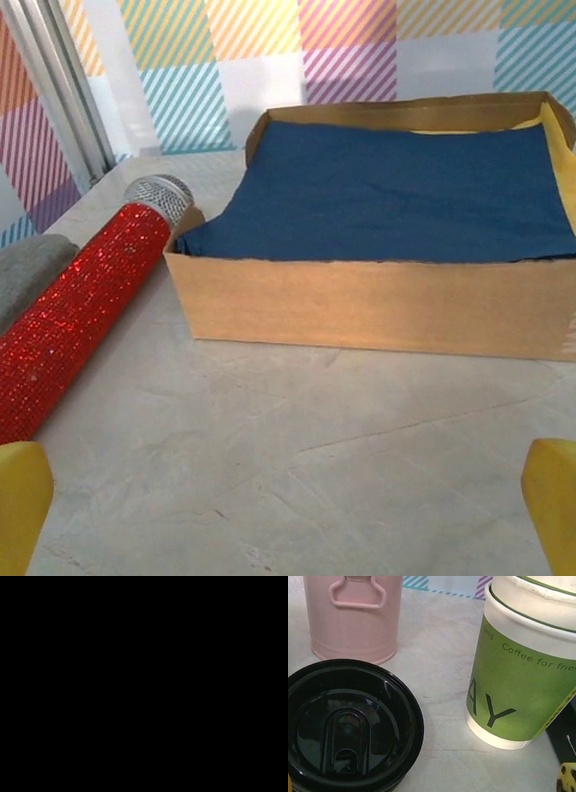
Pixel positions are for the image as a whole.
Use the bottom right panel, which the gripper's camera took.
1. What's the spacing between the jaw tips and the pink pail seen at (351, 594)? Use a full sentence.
The pink pail seen at (351, 594) lies roughly 6.7 inches from the fingertips.
